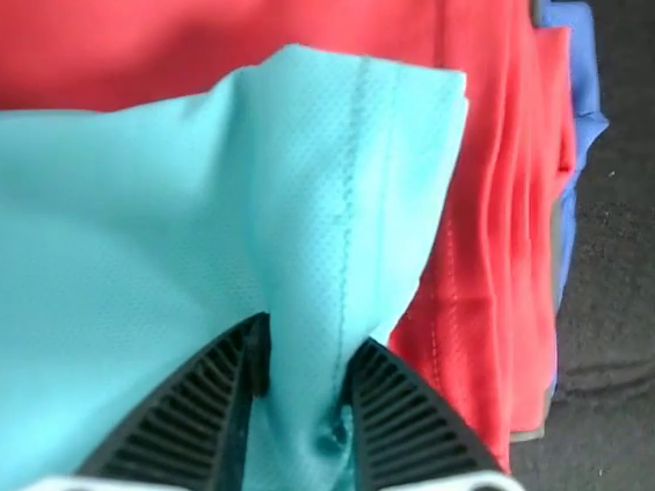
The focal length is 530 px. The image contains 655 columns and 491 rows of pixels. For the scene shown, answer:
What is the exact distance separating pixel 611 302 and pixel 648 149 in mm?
66

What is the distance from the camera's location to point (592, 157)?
224 millimetres

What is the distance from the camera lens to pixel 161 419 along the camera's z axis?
92mm

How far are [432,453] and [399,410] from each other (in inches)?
0.43

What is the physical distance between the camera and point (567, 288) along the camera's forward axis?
8.93 inches

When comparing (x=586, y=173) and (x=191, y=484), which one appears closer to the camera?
(x=191, y=484)

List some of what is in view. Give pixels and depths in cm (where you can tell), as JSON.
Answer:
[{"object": "red shirt", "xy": [492, 211]}, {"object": "blue shirt", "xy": [579, 84], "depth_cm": 22.0}, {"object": "teal shirt", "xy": [122, 281]}]

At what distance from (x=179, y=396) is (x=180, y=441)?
1.0 cm

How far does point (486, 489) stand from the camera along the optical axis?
3.08 inches

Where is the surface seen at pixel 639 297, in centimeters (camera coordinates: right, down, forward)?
(13.3, 2.2, 23.0)

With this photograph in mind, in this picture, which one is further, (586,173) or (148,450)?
(586,173)

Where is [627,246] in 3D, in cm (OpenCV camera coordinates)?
(12.6, 0.1, 22.7)

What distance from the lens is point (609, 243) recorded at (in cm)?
22.8

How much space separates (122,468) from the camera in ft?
0.268

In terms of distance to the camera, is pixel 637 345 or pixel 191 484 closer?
pixel 191 484

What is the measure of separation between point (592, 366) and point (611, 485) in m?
0.052

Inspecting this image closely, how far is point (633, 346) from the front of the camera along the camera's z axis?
0.756 feet

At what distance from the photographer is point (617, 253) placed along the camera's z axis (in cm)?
22.8
